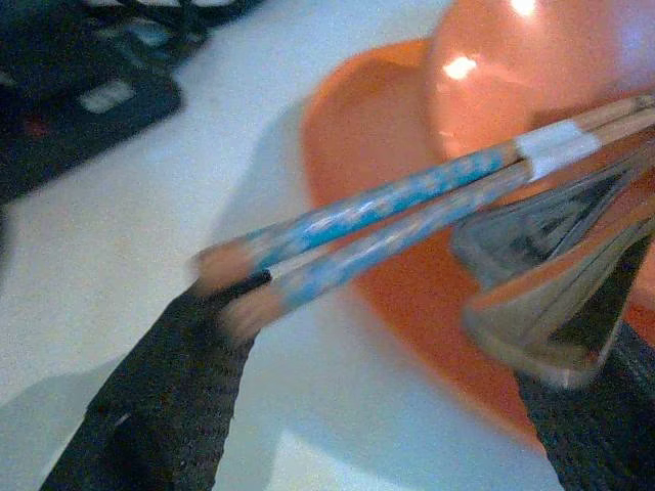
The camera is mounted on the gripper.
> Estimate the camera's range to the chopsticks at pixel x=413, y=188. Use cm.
About 8.6 centimeters
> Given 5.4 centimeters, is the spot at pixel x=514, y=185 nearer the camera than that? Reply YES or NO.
NO
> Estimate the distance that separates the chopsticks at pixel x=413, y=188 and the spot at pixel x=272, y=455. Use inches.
About 4.0 inches
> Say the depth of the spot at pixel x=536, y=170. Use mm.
About 104 millimeters
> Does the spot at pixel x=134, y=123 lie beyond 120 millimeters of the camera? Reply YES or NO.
YES
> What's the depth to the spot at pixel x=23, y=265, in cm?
About 18.7 centimeters
